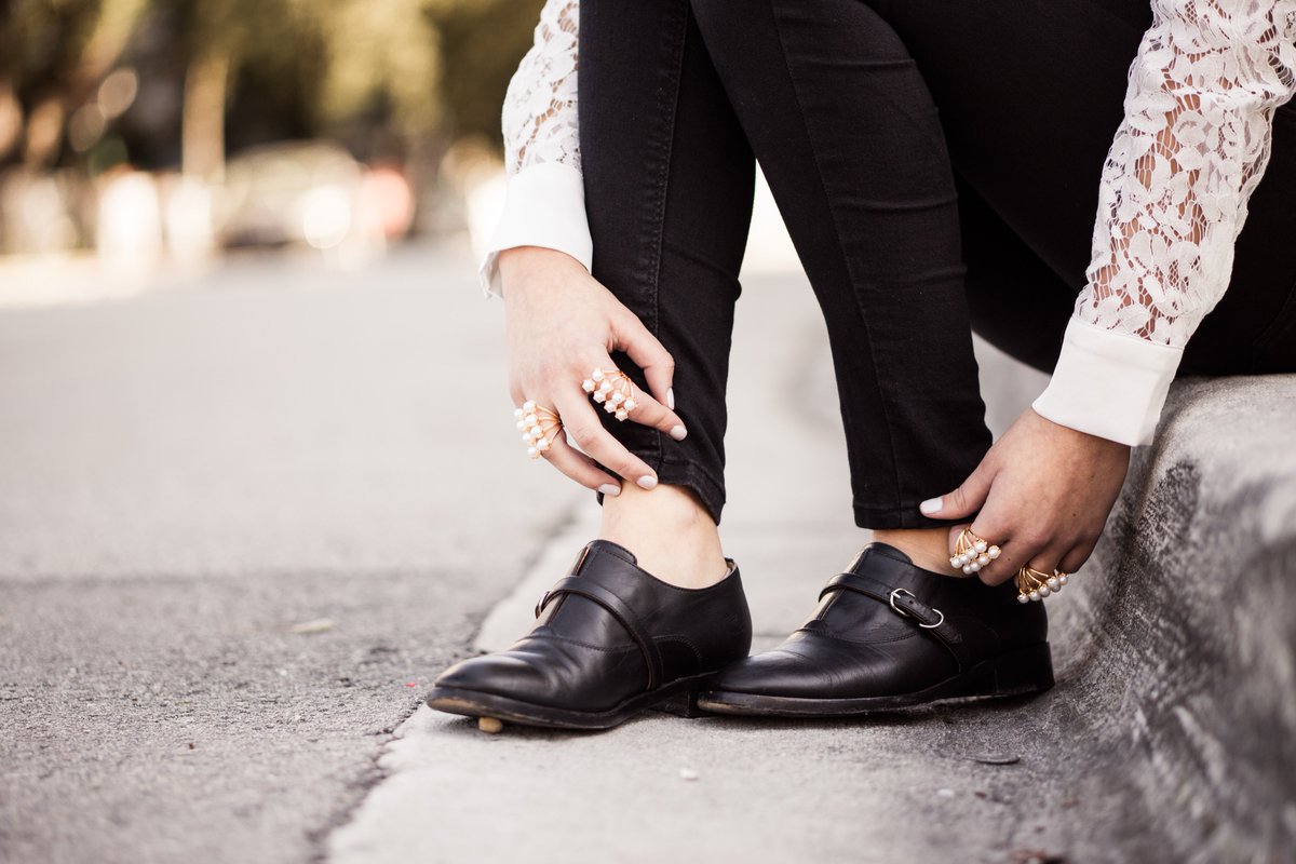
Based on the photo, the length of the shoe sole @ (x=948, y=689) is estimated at 26 cm.
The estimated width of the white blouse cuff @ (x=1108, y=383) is 9 cm.
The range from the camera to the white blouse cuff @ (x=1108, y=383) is 137 cm.
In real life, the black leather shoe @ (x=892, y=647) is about 25 cm long.
